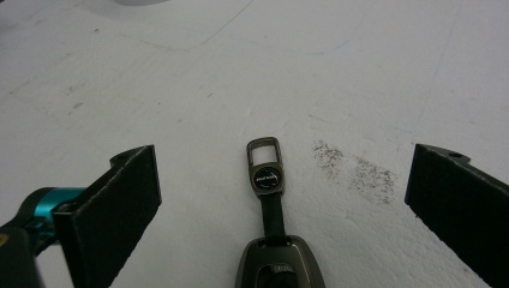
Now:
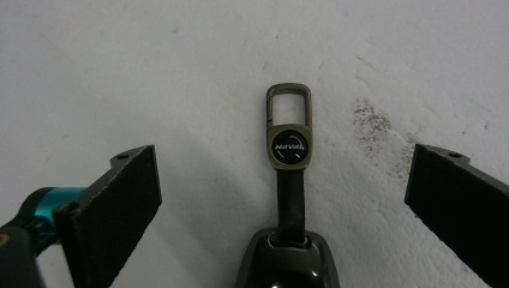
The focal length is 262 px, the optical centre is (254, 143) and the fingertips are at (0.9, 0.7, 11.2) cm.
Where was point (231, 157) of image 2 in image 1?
[224, 197]
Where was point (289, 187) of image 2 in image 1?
[270, 206]
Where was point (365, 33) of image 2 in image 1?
[312, 100]
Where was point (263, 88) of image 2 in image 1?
[244, 144]
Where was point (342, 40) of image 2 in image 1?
[297, 107]
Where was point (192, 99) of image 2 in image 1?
[193, 161]
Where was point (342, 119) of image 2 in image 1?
[306, 156]
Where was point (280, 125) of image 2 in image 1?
[258, 165]
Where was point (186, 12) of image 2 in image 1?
[187, 108]
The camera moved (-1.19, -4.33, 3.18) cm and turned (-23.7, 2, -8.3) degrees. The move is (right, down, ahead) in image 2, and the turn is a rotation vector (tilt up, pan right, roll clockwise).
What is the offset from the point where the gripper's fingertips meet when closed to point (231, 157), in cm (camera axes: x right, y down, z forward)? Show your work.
Same point in image 1: (224, 197)
Lens distortion: small
Without the rotation = (224, 197) rotated by (23.7, -2, 8.3) degrees = (215, 82)
Shift in y = 82 - 157 = -75 px
Pixels from centre = 82 - 143 = -61 px
Depth = (focal length · move down - pixels from centre · move ahead) / shift = (262 · (-4.33) - (-61) · 3.18) / (-75) = (-1134.46 - (-193.98)) / (-75) = -940.48 / (-75) = 12.5 cm
Right of the camera = (x - centre x) · depth / focal length = (231 - 254) · 12.5 / 262 = -1.1 cm
Down from the camera = (y - centre y) · depth / focal length = (157 - 143) · 12.5 / 262 = 0.7 cm
Offset = (right, down, depth) - fingertips = (-1.1, 0.7, 12.5) - (0.9, 0.7, 11.2) = (-2.0, 0.0, 1.3) cm
Would the fingertips close on that exact spot? maybe
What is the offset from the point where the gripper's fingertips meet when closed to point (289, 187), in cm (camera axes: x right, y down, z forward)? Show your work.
Same point in image 1: (270, 206)
Lens distortion: small
Without the rotation = (270, 206) rotated by (23.7, -2, 8.3) degrees = (259, 97)
Shift in y = 97 - 187 = -90 px
Pixels from centre = 97 - 143 = -46 px
Depth = (focal length · move down - pixels from centre · move ahead) / shift = (262 · (-4.33) - (-46) · 3.18) / (-90) = (-1134.46 - (-146.28)) / (-90) = -988.18 / (-90) = 11.0 cm
Right of the camera = (x - centre x) · depth / focal length = (289 - 254) · 11.0 / 262 = 1.5 cm
Down from the camera = (y - centre y) · depth / focal length = (187 - 143) · 11.0 / 262 = 1.8 cm
Offset = (right, down, depth) - fingertips = (1.5, 1.8, 11.0) - (0.9, 0.7, 11.2) = (0.6, 1.1, -0.2) cm
Would the fingertips close on that exact spot? maybe
